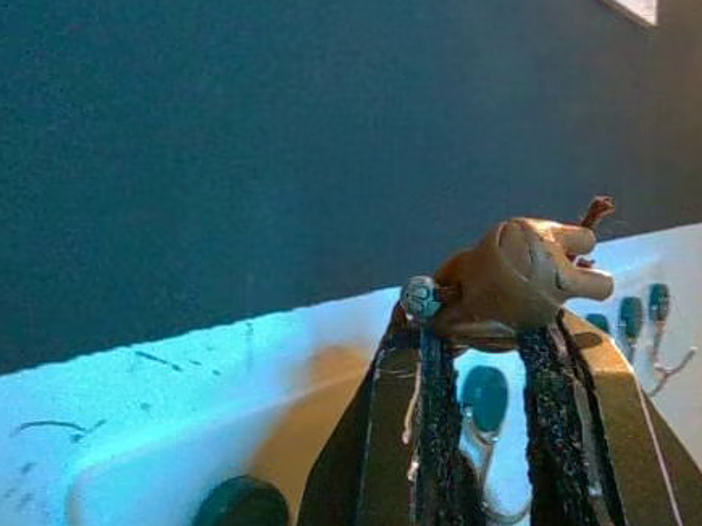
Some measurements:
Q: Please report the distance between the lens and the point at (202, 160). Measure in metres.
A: 0.128 metres
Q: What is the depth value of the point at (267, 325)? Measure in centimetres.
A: 13.7 centimetres
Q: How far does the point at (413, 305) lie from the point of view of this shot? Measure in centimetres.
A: 9.9 centimetres
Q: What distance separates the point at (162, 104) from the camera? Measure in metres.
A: 0.122 metres
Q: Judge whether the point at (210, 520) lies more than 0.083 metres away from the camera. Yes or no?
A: Yes
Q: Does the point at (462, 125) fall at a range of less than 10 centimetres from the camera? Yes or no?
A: No
